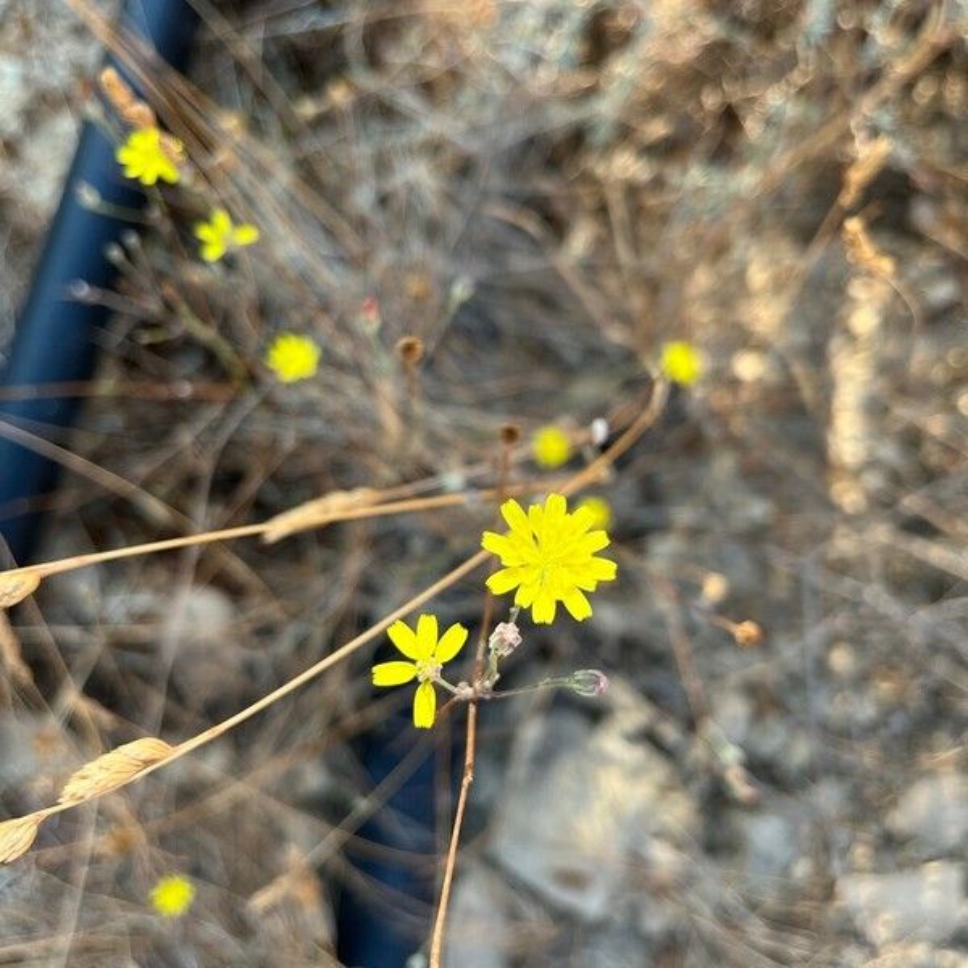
How much jaw opening does the gray rock at <589, 807> require? Reply in plain English.
Something like 4.5 centimeters.
Find the distance between the gray rock at <589, 807> and the camera. Reply in plain English.
Estimated at 30.0 centimeters.
Estimate how far from the lens the yellow flower at <549, 559> is. Reply in plain English.
Close to 18.2 centimeters.
